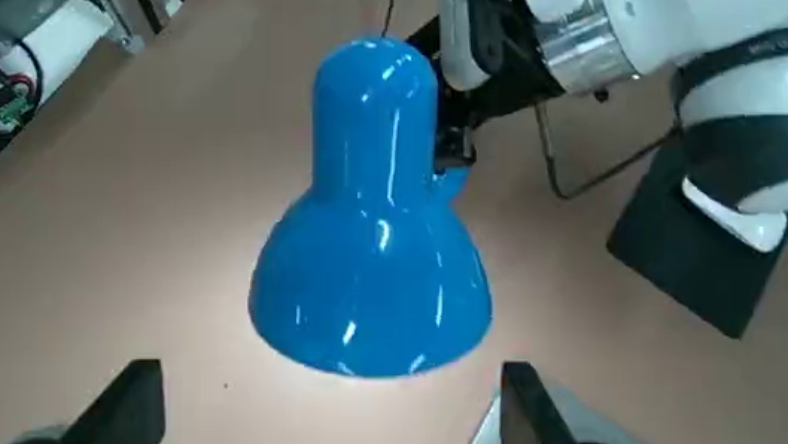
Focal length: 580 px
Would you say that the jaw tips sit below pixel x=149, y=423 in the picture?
No.
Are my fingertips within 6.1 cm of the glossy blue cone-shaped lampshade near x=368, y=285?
No.
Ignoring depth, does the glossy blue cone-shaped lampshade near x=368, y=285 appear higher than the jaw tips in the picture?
Yes.
